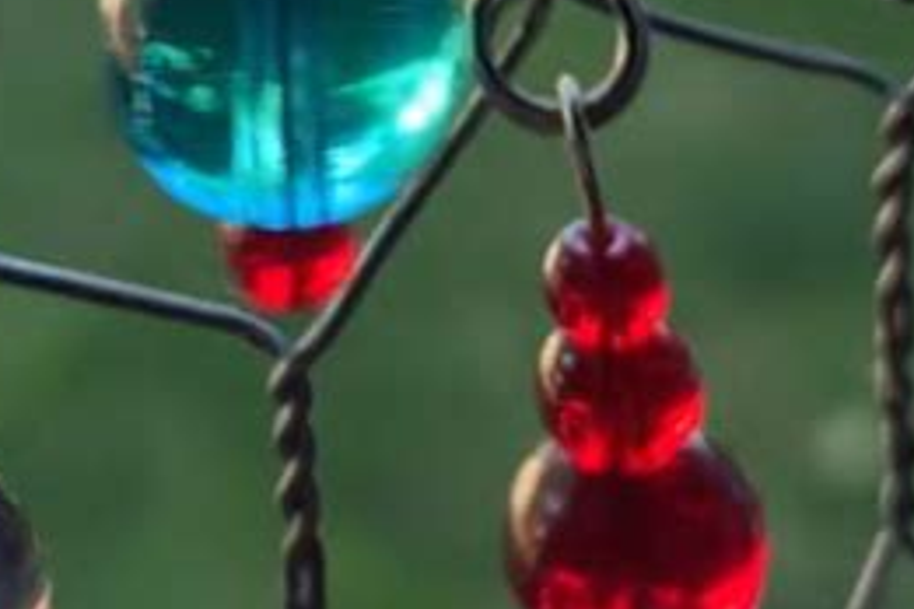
Along the camera's viewing axis, the point at 541,537 is 18.6 cm out.
The blue glass bead at 285,50 has a depth from the camera of 16.9 cm.
The z-distance from the camera to the point at 639,582 is 18.4 cm.
The distance between the lens and the point at 320,78 is 16.9 cm.
The depth at the point at 579,299 is 18.2 cm.
